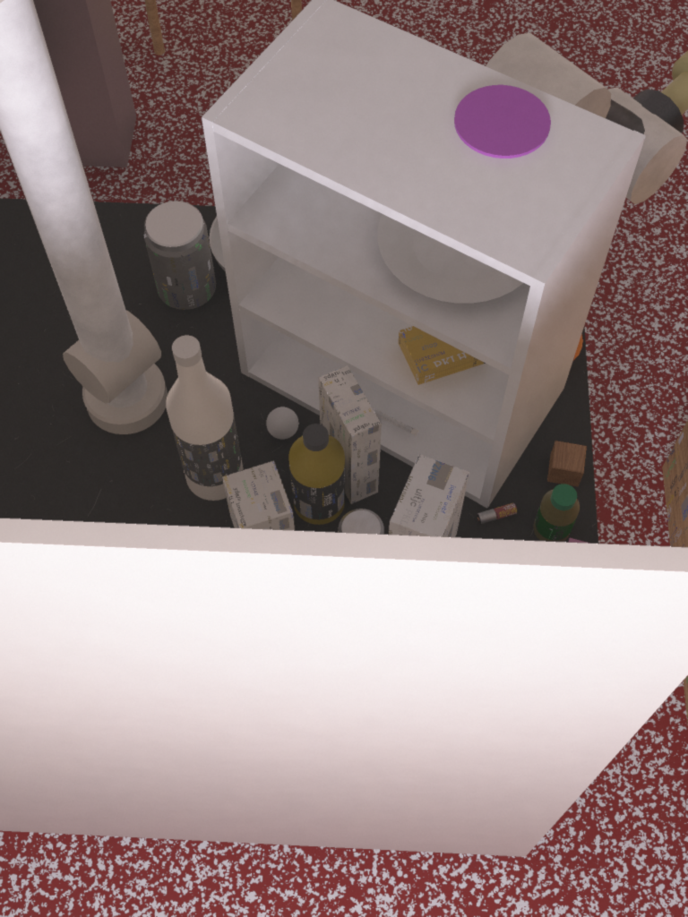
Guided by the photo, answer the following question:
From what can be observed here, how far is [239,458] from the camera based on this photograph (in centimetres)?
142.3

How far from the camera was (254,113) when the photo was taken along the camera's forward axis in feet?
3.709

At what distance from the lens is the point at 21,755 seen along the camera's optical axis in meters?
1.480

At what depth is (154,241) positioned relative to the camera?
1.478 metres

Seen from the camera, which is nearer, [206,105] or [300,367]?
[300,367]

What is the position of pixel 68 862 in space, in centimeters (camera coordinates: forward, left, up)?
(200.1, 49.4, -72.5)

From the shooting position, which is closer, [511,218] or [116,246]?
[511,218]

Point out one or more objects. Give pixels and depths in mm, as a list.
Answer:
- block (566, 463): 1435 mm
- box (258, 499): 1330 mm

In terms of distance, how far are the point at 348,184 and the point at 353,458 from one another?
370 mm

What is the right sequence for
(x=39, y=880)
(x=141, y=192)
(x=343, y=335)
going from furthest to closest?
(x=141, y=192), (x=39, y=880), (x=343, y=335)

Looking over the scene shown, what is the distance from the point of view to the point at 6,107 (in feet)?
3.332

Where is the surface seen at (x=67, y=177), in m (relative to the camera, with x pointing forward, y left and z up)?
(1.110, 0.275, 0.279)

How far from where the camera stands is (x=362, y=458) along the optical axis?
4.443 feet

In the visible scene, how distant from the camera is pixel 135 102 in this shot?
9.454 ft

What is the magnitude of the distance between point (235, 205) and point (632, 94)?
1.963 metres

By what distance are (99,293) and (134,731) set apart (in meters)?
0.520

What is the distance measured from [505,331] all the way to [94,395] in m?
0.559

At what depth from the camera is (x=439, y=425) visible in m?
1.494
